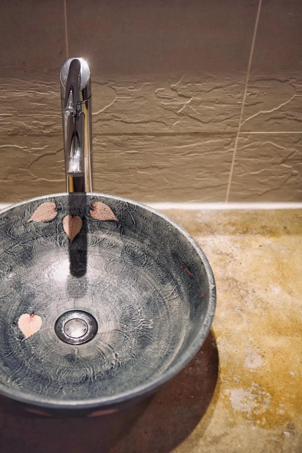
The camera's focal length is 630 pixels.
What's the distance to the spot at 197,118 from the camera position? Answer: 1.248 m
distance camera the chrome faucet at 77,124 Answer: 0.945 m
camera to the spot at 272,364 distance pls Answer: 1.033 m
